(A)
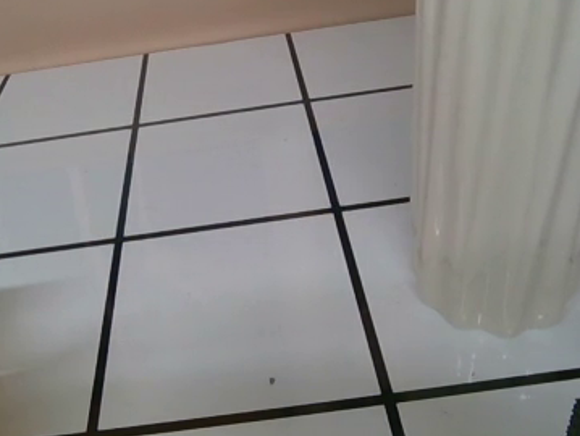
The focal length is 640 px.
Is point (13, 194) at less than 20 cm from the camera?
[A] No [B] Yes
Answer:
A
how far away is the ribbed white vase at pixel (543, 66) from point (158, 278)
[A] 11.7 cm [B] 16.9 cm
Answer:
B
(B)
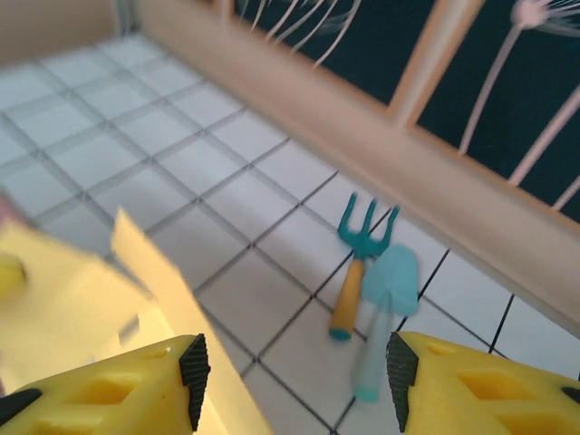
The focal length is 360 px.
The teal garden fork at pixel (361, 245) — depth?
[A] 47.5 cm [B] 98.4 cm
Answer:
A
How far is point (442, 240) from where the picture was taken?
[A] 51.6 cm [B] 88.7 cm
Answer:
A
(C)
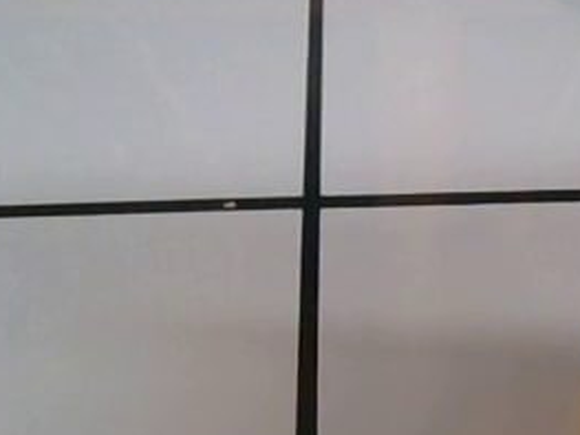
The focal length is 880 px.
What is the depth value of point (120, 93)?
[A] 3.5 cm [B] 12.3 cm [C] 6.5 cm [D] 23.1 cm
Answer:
D
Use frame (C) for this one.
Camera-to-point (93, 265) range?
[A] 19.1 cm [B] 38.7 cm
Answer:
A
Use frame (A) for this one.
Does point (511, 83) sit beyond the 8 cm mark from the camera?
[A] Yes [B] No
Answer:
A
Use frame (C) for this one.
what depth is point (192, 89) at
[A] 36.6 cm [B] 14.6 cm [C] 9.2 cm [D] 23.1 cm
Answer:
D
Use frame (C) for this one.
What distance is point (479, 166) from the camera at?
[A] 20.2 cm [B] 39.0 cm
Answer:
A
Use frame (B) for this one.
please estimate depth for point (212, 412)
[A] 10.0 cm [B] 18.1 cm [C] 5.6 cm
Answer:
B
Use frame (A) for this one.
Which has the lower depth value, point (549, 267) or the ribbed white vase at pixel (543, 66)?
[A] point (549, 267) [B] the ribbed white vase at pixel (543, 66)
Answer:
B
